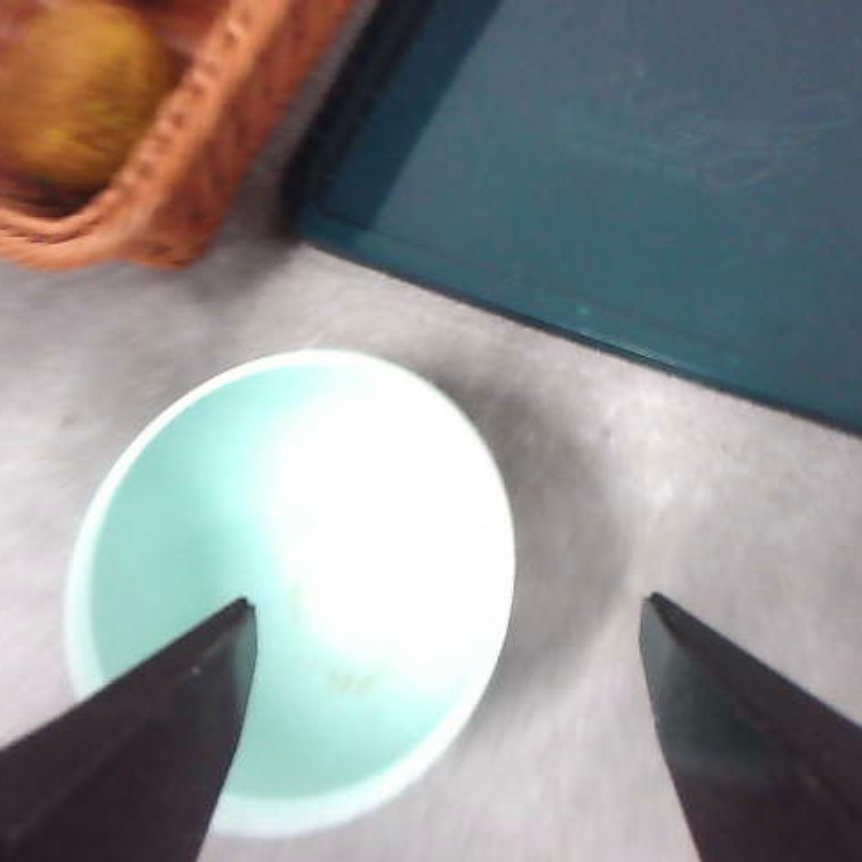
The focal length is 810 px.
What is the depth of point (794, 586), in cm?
22.6
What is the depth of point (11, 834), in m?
0.07
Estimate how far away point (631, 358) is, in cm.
25.4
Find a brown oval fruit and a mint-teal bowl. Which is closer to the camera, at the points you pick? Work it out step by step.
Brown oval fruit: pixel (81, 83), depth ≈ 30.2 cm
Mint-teal bowl: pixel (288, 575), depth ≈ 26.3 cm
Compare the depths: 26.3 < 30.2
Answer: mint-teal bowl
